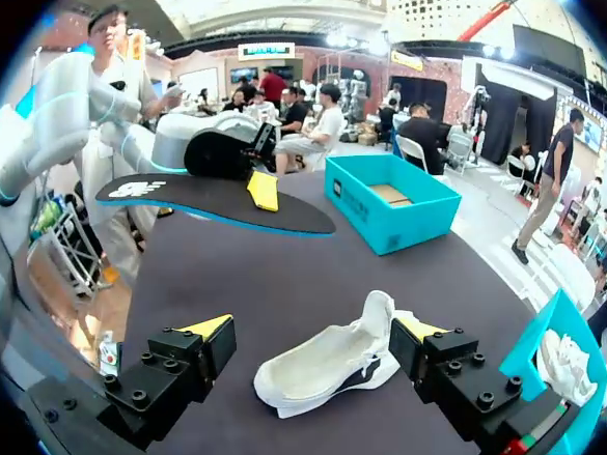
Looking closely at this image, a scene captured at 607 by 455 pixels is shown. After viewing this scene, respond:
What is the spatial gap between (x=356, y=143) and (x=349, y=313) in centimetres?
462.8

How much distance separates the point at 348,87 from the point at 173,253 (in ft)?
15.660

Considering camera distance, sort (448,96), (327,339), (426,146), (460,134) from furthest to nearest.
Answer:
(448,96) → (460,134) → (426,146) → (327,339)

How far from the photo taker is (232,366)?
0.307 metres

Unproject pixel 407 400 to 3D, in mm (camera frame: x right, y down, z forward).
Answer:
(168, 283, 244)

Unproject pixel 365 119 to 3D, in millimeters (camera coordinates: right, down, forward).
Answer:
(1402, -2518, 4479)

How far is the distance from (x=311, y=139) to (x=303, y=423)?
2.383 metres

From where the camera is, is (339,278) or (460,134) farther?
(460,134)

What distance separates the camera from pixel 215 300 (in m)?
0.424

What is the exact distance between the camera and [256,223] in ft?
0.550

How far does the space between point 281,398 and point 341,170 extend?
586mm

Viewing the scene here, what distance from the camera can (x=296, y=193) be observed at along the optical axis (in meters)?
0.807

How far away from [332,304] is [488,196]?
377.8 centimetres

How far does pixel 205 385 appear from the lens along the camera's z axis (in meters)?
0.065

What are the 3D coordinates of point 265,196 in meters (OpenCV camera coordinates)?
(-0.036, -0.029, 0.201)

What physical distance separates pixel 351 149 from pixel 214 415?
4295 millimetres

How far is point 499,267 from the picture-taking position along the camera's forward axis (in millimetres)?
1442

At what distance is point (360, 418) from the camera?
231 mm

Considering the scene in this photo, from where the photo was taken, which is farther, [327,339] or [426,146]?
[426,146]

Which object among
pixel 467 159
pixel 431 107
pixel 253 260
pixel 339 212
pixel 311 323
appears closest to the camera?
pixel 311 323

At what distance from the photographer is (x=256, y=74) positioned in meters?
4.917

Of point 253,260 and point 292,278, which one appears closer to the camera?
point 292,278

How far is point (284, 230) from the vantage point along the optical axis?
0.585ft
